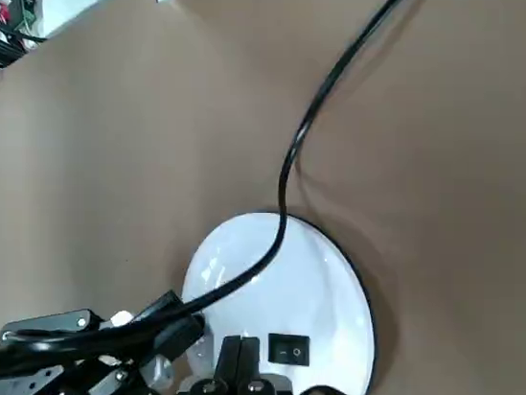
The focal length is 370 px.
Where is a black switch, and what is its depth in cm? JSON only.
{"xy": [291, 351], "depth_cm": 21.4}
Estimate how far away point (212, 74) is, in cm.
25.8
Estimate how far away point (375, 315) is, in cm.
20.2
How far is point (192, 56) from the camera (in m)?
0.27
